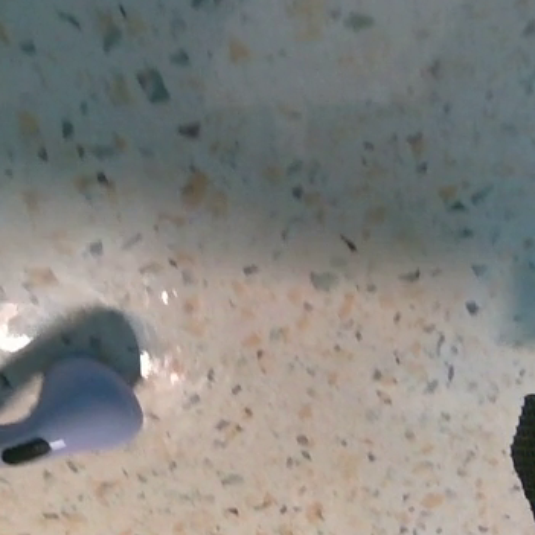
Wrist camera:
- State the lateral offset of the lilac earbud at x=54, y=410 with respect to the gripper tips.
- 0.025 metres left
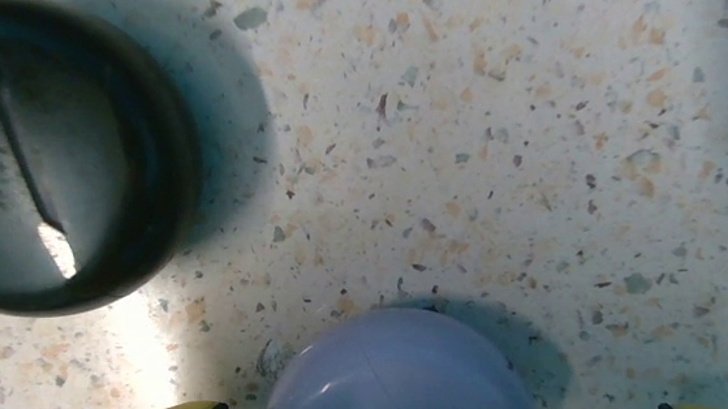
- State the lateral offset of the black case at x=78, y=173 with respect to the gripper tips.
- 0.050 metres left
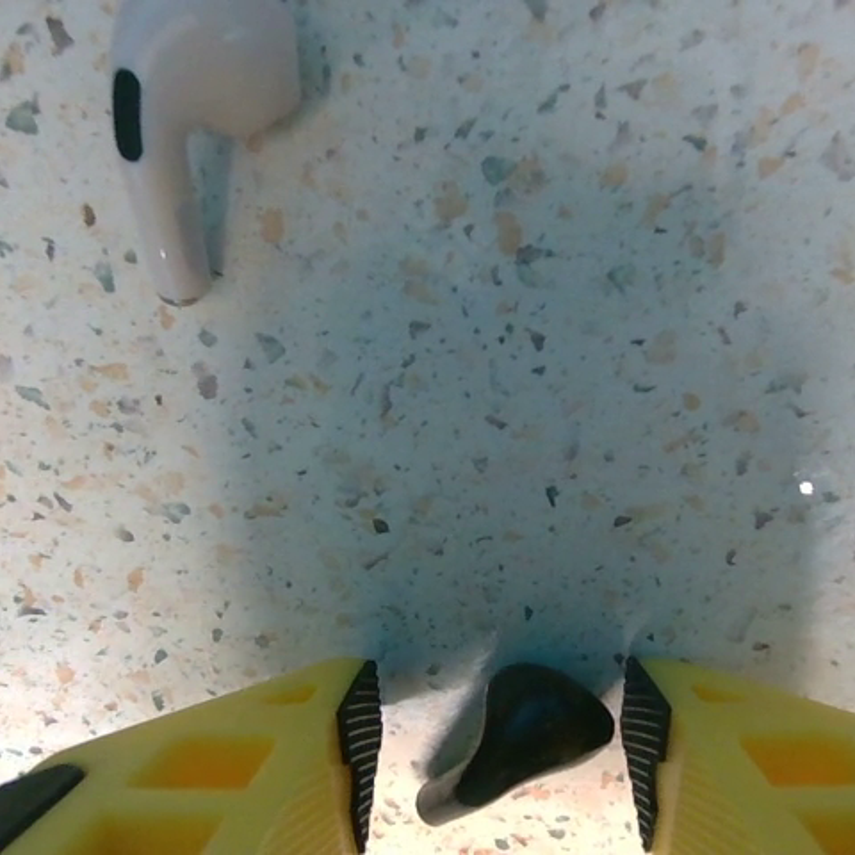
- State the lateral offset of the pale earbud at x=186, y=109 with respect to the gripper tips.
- 0.030 metres left
